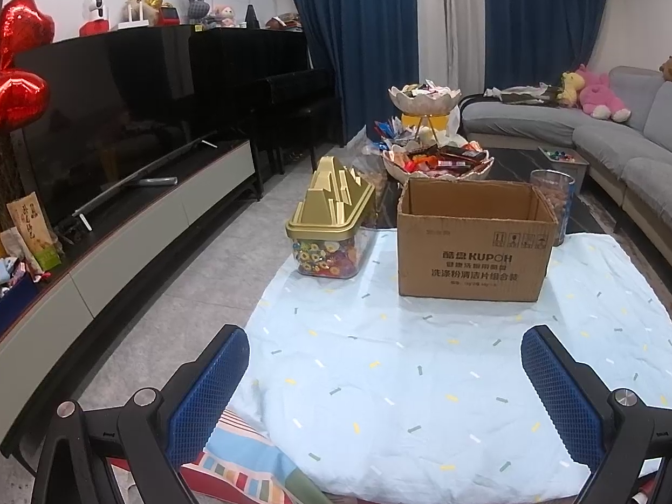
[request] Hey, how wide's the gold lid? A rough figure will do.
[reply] 4 in
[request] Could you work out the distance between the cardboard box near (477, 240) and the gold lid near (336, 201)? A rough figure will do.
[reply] 10 in
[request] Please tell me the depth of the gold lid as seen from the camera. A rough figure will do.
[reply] 22 in
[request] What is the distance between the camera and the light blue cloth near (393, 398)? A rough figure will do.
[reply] 15 in
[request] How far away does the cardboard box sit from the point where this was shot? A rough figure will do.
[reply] 18 in
